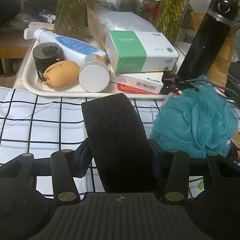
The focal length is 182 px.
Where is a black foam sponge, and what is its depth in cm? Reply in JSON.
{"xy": [112, 123], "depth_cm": 13.8}
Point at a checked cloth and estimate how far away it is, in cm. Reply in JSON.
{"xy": [24, 123], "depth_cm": 25.8}
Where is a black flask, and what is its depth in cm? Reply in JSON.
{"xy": [207, 40], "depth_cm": 33.3}
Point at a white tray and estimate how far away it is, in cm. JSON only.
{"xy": [29, 81], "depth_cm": 31.2}
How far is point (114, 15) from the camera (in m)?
0.443
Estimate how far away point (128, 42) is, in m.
0.342
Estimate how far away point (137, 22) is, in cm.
44.2
